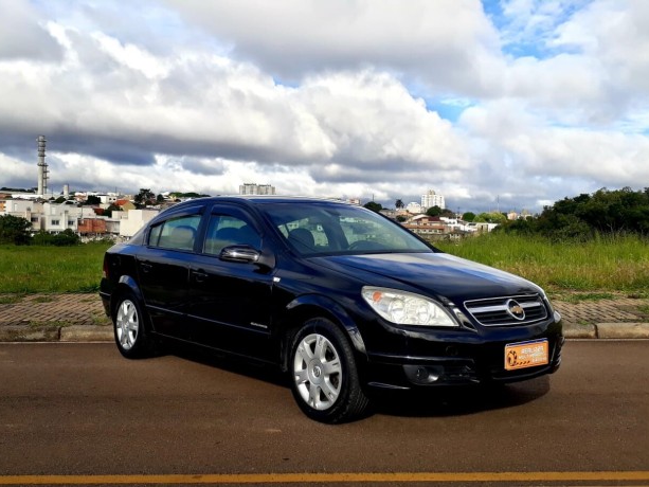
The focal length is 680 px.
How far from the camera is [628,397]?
5.42 m

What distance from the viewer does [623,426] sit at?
4663 millimetres

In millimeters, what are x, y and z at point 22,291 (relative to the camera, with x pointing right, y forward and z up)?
(-5223, 11682, -834)

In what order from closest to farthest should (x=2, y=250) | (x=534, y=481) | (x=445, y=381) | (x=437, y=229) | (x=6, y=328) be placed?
(x=534, y=481), (x=445, y=381), (x=6, y=328), (x=437, y=229), (x=2, y=250)

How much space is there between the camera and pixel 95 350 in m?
7.40

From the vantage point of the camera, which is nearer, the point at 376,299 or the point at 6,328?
the point at 376,299

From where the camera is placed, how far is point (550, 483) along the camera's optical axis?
3669mm

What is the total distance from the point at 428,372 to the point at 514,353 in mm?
621

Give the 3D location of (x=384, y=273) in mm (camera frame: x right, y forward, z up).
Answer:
(421, 4730, -211)

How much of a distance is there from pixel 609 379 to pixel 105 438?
4.27 metres

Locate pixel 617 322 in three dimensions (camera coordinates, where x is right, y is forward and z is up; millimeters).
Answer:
(3608, 8354, -971)

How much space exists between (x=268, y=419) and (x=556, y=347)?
214 cm

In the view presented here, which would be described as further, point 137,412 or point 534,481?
point 137,412

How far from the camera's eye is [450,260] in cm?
552

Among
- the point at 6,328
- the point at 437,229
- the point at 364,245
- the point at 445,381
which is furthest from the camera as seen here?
the point at 437,229

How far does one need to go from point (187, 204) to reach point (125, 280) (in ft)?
3.41

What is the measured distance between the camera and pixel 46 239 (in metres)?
77.0

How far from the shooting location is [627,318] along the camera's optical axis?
8762mm

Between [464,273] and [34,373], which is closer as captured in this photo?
[464,273]

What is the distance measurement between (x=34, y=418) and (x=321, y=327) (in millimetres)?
2182

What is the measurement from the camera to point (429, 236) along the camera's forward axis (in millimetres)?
18943

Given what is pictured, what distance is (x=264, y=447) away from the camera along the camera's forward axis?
4.24m

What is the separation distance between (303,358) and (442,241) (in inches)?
580
